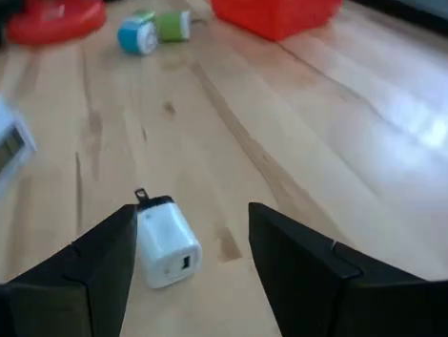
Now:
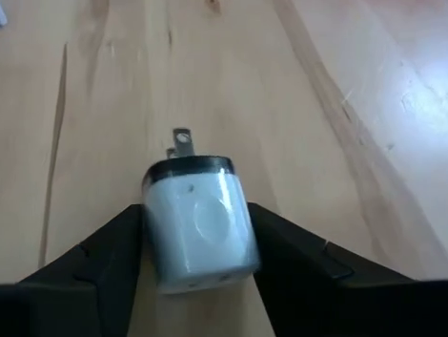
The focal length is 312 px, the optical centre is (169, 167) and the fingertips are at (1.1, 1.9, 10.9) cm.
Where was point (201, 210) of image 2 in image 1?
[155, 225]
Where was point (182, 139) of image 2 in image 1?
[141, 195]
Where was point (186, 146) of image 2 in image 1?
[144, 197]
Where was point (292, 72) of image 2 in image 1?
[227, 142]
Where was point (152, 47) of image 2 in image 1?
[134, 144]
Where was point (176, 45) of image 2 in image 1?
[149, 140]
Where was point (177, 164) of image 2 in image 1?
[141, 204]
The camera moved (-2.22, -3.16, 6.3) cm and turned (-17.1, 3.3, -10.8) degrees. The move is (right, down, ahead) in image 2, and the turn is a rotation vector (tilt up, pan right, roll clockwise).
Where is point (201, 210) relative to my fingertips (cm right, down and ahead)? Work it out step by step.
In image 1: (155, 225)
Lens distortion: small
With the camera's turn undone = (155, 225) rotated by (17.1, -3.3, 10.8) degrees = (135, 126)
Parallax in y = 126 - 210 = -84 px
Pixels from centre = 126 - 167 = -41 px
Depth = (focal length * move down - pixels from centre * move ahead) / parallax = (312 * (-3.16) - (-41) * 6.3) / (-84) = (-985.92 - (-258.3)) / (-84) = -727.62 / (-84) = 8.7 cm
Right of the camera = (x - centre x) * depth / focal length = (201 - 169) * 8.7 / 312 = 0.9 cm
Down from the camera = (y - centre y) * depth / focal length = (210 - 167) * 8.7 / 312 = 1.2 cm
From the fingertips = (right, down, depth) - fingertips = (0.9, 1.2, 8.7) - (1.1, 1.9, 10.9) = (-0.2, -0.7, -2.2) cm
If I closed now, would that point be between the fingertips? maybe
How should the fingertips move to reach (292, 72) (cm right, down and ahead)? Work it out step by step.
In image 1: (227, 142)
Lens distortion: small
With the camera's turn undone = (227, 142) rotated by (17.1, -3.3, 10.8) degrees = (225, 55)
Parallax in x = 225 - 292 = -67 px
Pixels from centre = 225 - 169 = 56 px
Depth = (focal length * move right - pixels from centre * move ahead) / parallax = (312 * (-2.22) - 56 * 6.3) / (-67) = (-692.64 - 352.8) / (-67) = -1045.44 / (-67) = 15.6 cm
Right of the camera = (x - centre x) * depth / focal length = (292 - 169) * 15.6 / 312 = 6.1 cm
Down from the camera = (y - centre y) * depth / focal length = (72 - 167) * 15.6 / 312 = -4.8 cm
From the fingertips = (right, down, depth) - fingertips = (6.1, -4.8, 15.6) - (1.1, 1.9, 10.9) = (5.0, -6.7, 4.7) cm
If I closed now, would that point be between the fingertips? no
